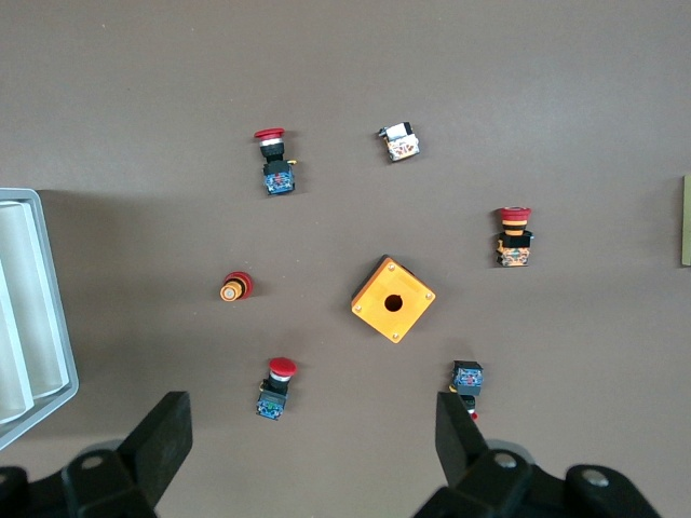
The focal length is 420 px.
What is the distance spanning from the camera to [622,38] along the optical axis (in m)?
0.511

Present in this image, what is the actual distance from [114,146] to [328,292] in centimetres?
33.2

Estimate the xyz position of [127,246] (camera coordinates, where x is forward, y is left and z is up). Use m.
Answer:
(0.550, 0.292, 0.023)

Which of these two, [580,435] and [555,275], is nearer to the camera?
[555,275]

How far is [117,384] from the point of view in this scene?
583 mm

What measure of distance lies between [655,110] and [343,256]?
1.437ft

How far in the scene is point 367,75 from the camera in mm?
516

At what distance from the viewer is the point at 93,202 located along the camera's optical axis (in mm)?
540

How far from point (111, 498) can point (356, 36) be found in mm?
537

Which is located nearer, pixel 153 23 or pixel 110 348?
pixel 153 23

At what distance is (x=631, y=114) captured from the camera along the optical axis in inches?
20.75

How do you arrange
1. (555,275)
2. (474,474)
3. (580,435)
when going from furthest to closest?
1. (580,435)
2. (555,275)
3. (474,474)

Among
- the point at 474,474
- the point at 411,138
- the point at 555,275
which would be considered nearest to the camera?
the point at 474,474

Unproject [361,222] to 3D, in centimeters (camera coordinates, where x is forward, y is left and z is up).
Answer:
(54.7, -1.6, 5.3)

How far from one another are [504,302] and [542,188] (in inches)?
6.24

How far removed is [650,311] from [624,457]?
222 millimetres

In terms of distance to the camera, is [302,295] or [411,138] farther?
[302,295]

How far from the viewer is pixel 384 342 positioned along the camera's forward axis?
1.887 feet

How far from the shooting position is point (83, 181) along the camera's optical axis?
0.535 metres

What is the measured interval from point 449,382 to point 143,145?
1.693ft

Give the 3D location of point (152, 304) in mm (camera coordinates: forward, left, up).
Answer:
(563, 265, -56)

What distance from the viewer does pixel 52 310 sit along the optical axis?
21.17 inches

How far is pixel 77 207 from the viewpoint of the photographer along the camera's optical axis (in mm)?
541
